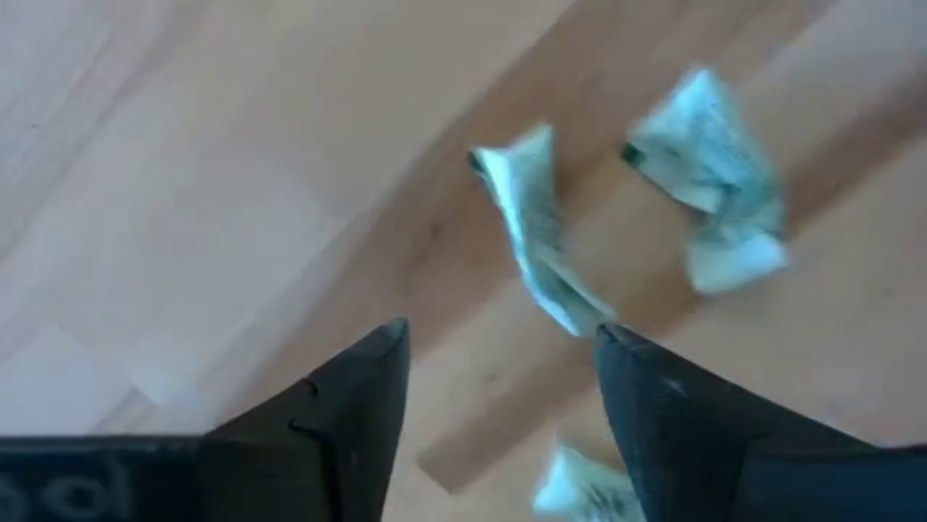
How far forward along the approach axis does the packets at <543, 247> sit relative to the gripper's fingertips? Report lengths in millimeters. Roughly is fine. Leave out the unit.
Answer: 19
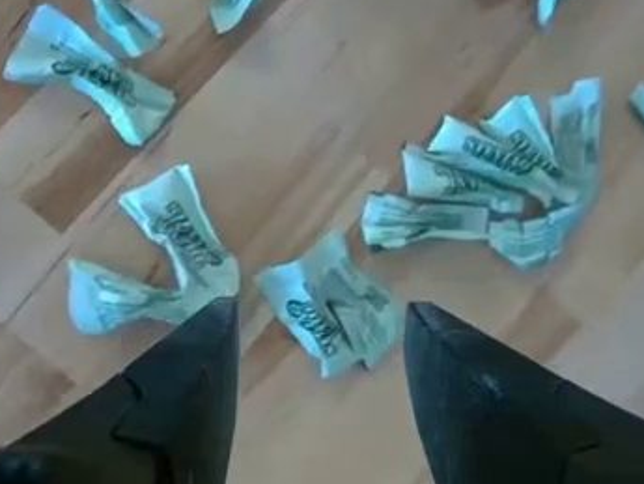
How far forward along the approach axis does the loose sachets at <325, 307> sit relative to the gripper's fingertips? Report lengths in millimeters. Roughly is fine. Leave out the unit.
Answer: 135
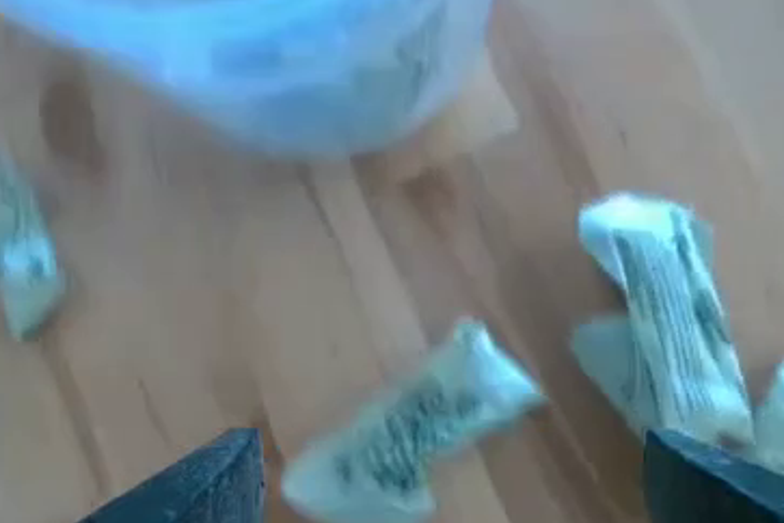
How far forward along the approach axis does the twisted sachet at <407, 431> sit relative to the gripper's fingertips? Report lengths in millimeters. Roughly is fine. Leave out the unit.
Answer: 49
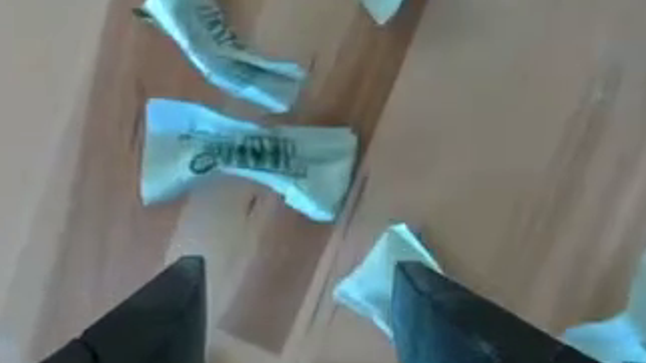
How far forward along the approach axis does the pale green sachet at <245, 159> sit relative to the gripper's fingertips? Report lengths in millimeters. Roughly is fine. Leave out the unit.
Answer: 81
